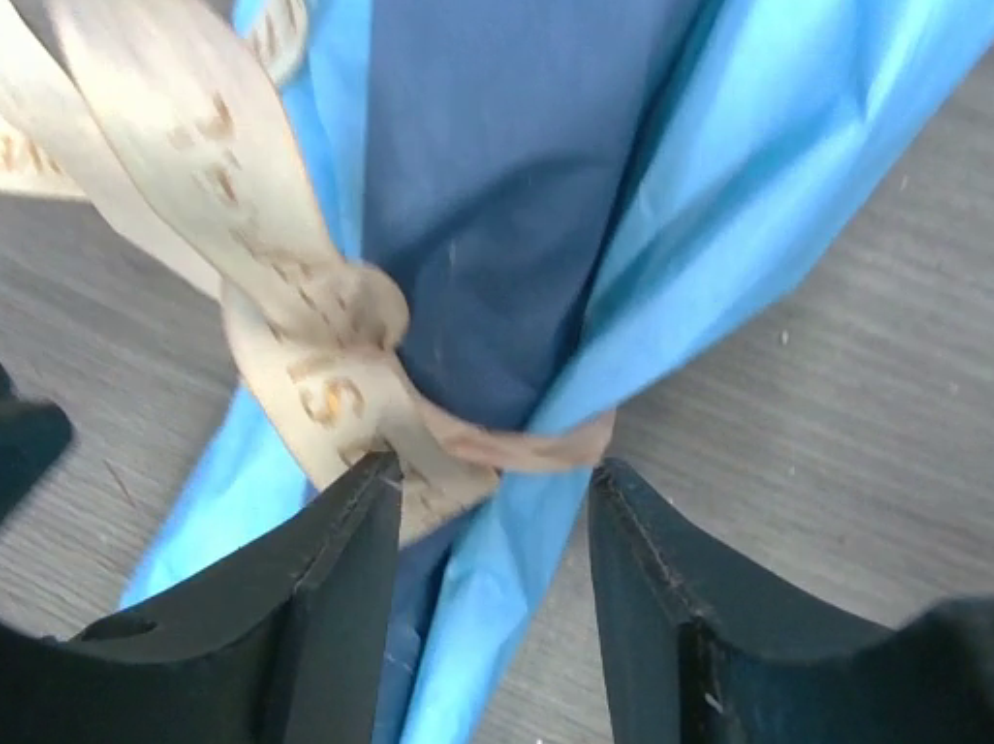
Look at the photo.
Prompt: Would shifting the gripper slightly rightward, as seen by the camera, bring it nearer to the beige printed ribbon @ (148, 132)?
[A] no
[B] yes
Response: [A]

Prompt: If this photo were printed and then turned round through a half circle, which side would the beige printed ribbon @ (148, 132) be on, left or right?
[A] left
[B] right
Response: [B]

